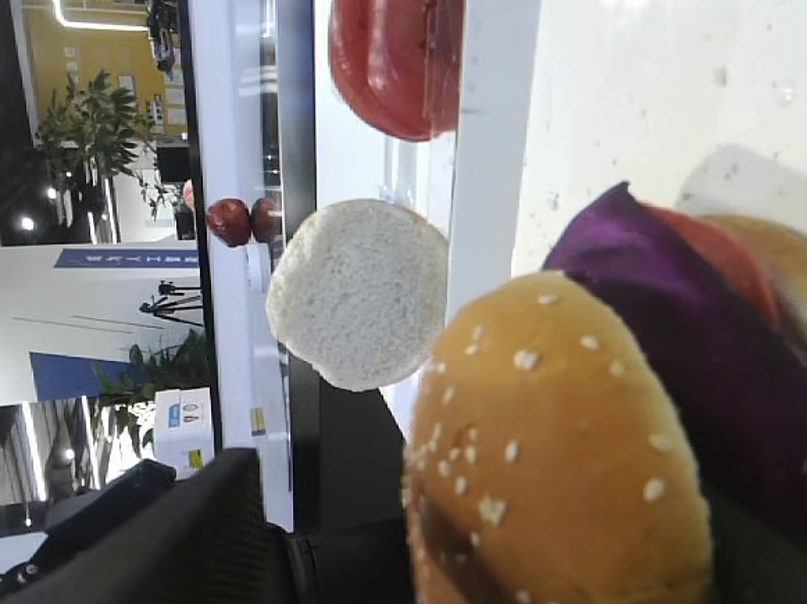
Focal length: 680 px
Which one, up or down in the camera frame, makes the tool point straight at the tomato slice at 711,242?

Up

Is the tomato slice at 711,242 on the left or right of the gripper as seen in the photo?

Right

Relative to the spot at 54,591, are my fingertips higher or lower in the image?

Higher

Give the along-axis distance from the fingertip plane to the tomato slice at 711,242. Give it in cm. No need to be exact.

~3 cm

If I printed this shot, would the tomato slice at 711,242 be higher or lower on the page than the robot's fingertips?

Higher

